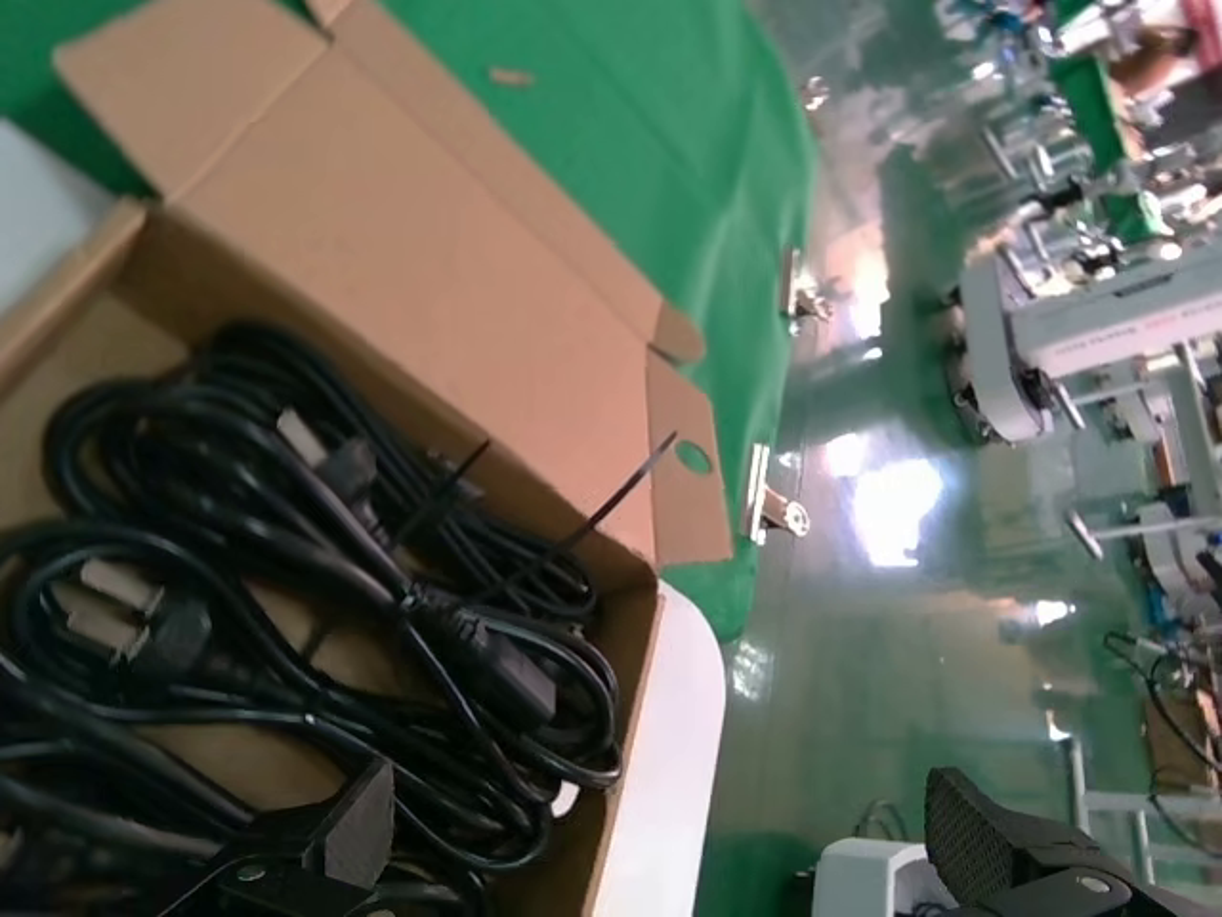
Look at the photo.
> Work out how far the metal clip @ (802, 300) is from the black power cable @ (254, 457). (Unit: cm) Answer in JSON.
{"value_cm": 52.9}
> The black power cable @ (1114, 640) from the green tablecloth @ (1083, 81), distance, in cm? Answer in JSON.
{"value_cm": 324.9}
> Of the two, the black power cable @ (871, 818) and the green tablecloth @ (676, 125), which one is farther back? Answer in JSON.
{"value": "black power cable"}
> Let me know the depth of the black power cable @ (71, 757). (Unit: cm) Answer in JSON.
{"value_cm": 19.3}
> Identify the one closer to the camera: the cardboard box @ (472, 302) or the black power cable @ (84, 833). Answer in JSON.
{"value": "black power cable"}
